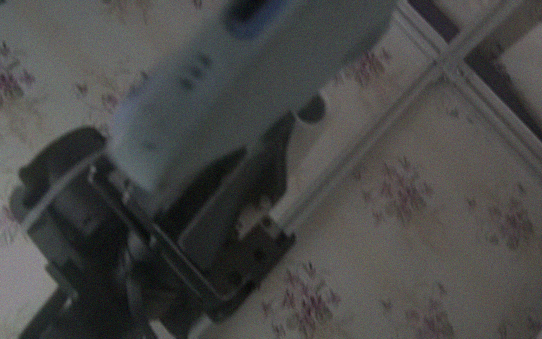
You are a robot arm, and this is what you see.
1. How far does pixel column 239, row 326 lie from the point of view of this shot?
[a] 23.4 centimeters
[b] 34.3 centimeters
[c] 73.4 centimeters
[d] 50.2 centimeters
c
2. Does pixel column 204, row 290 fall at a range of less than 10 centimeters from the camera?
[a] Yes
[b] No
b
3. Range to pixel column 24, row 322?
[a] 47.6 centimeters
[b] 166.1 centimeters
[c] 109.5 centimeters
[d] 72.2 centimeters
d
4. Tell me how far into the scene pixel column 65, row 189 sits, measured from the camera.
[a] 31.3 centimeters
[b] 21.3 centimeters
a
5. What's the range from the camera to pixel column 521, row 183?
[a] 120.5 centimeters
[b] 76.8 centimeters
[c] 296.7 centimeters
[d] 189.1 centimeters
b
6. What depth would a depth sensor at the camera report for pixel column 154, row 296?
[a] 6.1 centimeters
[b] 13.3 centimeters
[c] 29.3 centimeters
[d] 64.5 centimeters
c
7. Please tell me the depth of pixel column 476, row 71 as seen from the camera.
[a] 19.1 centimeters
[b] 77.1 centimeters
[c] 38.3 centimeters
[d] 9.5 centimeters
b
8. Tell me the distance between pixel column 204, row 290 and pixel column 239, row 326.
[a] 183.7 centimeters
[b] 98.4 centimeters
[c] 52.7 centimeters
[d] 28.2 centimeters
c
